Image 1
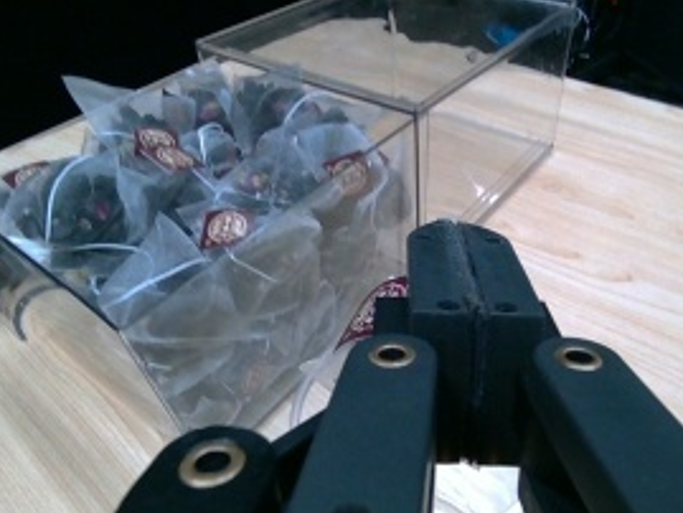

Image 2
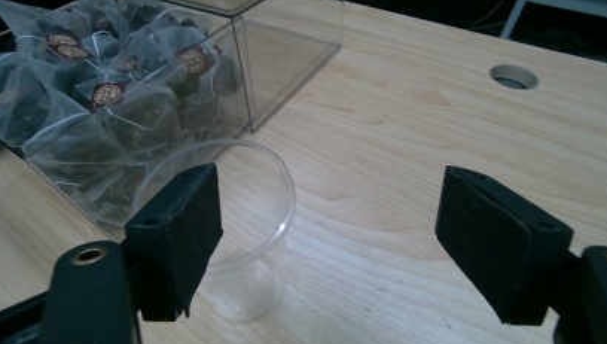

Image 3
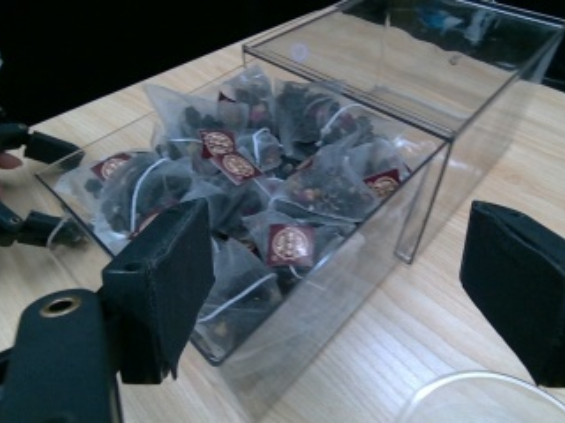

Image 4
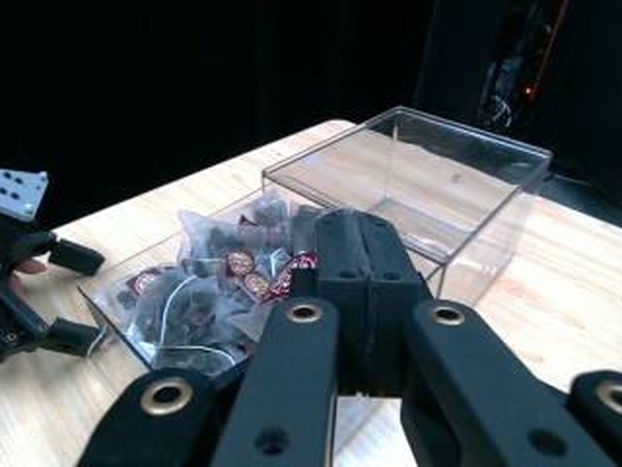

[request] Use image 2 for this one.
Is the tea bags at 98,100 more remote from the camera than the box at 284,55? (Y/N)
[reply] N
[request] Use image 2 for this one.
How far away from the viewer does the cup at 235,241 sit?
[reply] 228 millimetres
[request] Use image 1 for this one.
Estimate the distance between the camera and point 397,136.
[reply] 242 millimetres
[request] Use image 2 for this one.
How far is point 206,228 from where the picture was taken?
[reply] 88 millimetres
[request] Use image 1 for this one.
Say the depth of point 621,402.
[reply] 62 millimetres
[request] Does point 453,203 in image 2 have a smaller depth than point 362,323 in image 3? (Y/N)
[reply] Y
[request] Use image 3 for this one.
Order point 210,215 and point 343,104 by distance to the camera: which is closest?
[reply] point 210,215
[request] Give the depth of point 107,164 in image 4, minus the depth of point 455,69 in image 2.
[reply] 776 millimetres
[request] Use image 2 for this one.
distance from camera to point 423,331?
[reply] 189 millimetres
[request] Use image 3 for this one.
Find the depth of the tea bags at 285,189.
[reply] 190 millimetres
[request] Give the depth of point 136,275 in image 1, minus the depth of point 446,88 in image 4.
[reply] -1163 millimetres
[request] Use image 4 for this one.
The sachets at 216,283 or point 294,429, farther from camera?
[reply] the sachets at 216,283
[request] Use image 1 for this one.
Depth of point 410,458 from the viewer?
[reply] 55 millimetres
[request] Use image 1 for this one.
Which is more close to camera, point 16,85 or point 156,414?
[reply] point 156,414
